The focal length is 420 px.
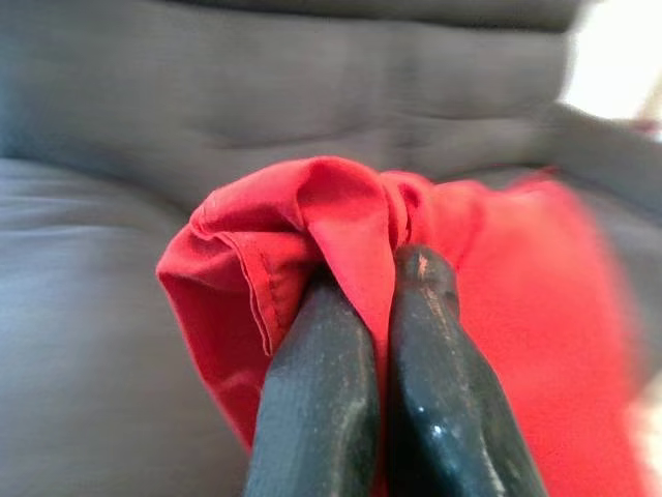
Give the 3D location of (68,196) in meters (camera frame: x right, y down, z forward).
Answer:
(-0.283, -0.053, 0.446)

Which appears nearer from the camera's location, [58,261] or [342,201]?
[342,201]

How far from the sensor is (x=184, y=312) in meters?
0.095

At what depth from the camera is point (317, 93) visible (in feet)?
2.503

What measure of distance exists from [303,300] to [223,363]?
0.039 m

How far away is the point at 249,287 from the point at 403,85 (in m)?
0.886

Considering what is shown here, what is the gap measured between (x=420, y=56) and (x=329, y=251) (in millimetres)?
924

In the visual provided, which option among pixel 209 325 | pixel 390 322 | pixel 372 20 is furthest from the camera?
pixel 372 20

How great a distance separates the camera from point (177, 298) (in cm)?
9.3

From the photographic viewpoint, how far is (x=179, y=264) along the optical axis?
3.44 inches

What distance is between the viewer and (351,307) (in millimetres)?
66

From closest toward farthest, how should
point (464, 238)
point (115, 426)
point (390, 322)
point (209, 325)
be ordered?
point (390, 322) → point (209, 325) → point (464, 238) → point (115, 426)

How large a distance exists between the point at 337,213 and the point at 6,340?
0.297 metres

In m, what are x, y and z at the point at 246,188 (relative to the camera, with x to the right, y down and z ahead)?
(-0.016, -0.011, 0.079)

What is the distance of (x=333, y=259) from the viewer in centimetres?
6.9

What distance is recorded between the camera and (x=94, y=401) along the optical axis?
23.9cm

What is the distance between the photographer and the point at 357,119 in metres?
0.826

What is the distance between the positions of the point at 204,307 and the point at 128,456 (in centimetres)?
17.6

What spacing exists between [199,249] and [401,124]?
86.4cm

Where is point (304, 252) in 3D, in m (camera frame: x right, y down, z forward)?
(-0.005, 0.001, 0.076)

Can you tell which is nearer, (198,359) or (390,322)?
(390,322)

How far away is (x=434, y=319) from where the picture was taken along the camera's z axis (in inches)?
2.42

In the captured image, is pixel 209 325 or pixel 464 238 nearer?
pixel 209 325
